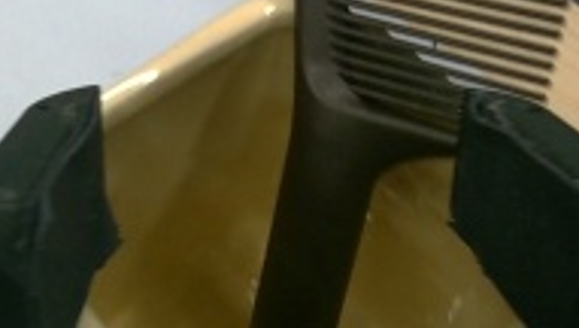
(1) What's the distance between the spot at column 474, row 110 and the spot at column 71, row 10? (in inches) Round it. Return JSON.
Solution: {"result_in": 8}
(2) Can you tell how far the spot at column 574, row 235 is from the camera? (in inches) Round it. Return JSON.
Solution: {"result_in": 3}
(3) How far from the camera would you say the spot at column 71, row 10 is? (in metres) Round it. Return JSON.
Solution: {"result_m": 0.26}
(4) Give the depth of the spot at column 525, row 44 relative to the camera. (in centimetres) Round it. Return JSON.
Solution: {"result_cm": 10}
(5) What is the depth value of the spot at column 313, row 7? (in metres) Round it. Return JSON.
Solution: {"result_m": 0.10}
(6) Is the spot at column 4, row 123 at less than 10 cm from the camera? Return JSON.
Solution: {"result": false}
